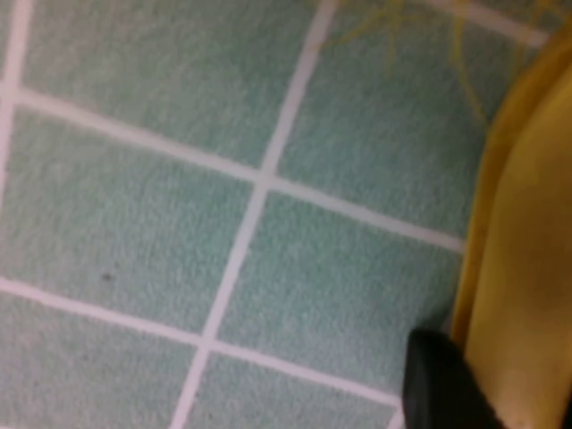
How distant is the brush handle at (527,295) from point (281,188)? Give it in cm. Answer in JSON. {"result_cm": 5.1}
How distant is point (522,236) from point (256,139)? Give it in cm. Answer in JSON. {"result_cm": 5.3}
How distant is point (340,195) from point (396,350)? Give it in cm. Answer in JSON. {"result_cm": 3.9}
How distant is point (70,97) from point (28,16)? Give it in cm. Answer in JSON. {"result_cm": 1.5}
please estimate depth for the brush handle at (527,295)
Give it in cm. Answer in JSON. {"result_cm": 10.4}
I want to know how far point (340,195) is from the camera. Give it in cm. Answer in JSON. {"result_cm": 10.7}
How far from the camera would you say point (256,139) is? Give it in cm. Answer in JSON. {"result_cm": 10.3}
